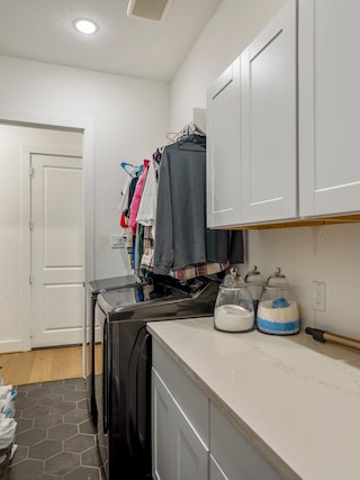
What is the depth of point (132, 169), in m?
2.807
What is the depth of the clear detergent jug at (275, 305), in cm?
132.7
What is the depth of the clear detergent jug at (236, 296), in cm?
141.8
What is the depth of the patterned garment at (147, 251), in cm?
194.4
